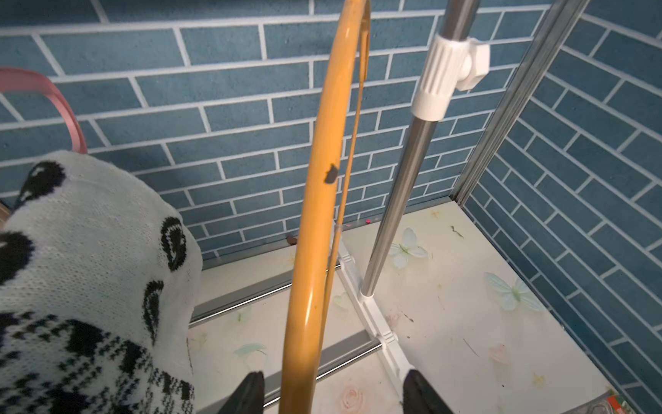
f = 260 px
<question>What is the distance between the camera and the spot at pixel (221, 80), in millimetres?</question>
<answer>The spot at pixel (221, 80) sits about 329mm away.</answer>
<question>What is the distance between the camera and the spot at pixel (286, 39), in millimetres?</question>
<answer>The spot at pixel (286, 39) sits about 323mm away.</answer>
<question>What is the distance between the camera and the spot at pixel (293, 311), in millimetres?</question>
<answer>The spot at pixel (293, 311) sits about 66mm away.</answer>
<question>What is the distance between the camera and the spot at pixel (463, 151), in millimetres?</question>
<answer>The spot at pixel (463, 151) sits about 618mm away.</answer>
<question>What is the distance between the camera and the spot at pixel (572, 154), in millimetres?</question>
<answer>The spot at pixel (572, 154) sits about 465mm away.</answer>
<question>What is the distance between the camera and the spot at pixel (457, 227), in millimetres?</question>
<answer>The spot at pixel (457, 227) sits about 634mm away.</answer>
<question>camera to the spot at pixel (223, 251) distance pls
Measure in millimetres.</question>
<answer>It's 530mm away.</answer>
